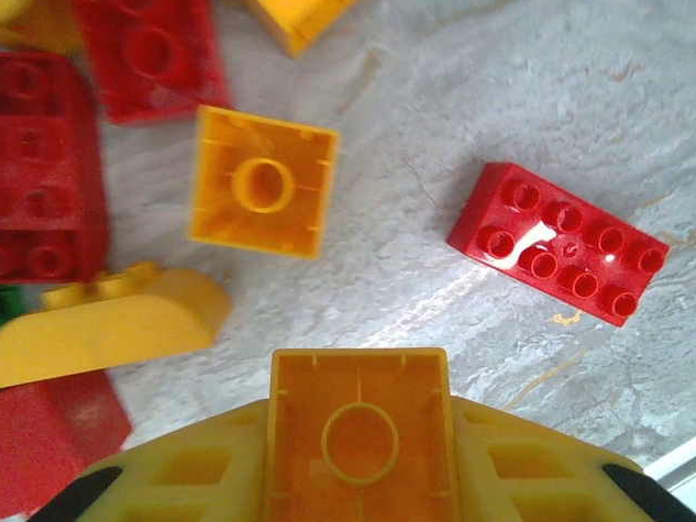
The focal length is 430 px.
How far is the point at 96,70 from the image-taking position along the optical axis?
0.368ft

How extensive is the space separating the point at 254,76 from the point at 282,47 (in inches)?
0.48

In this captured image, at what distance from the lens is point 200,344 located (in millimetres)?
122

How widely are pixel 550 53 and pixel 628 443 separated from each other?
15.9 cm

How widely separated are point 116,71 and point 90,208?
1.61 inches

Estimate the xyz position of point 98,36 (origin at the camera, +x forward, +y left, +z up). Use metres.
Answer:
(0.111, 0.065, 0.058)

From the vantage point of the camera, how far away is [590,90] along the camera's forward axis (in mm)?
145

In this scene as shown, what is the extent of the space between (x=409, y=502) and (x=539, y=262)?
0.090 meters

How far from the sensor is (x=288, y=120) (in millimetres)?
140

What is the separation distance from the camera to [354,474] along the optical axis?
2.95 inches

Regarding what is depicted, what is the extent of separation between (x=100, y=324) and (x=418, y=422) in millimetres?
91

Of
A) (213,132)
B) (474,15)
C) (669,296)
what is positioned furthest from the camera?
(669,296)

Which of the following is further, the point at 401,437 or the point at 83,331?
the point at 83,331

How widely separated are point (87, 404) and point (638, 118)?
0.686 feet

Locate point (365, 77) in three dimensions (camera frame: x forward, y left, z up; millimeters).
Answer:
(139, -6, 59)

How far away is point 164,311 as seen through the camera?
118 millimetres

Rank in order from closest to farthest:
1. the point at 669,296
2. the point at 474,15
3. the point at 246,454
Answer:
1. the point at 246,454
2. the point at 474,15
3. the point at 669,296

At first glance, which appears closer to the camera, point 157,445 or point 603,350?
point 157,445

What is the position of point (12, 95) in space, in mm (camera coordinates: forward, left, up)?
(113, 88, 44)

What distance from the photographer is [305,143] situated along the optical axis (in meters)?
0.104

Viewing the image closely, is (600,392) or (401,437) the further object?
(600,392)

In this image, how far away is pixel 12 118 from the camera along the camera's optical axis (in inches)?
4.55

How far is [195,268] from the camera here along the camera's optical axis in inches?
5.85
